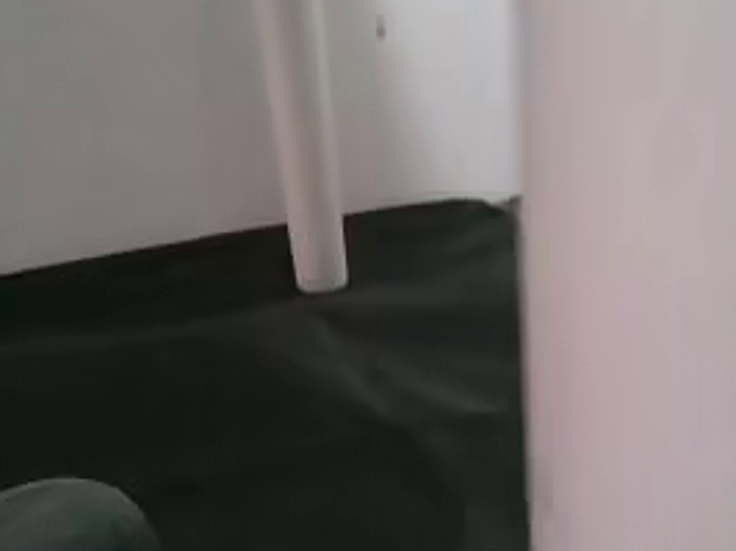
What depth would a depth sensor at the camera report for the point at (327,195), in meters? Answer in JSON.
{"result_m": 0.617}
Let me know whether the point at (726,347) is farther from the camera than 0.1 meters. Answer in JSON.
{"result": false}
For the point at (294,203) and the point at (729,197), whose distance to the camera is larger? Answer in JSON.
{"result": "point at (294,203)"}
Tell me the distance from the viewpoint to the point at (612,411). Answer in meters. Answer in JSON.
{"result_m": 0.065}
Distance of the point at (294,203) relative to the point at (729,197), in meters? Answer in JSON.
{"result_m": 0.561}
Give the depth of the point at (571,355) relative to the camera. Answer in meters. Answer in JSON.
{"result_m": 0.067}
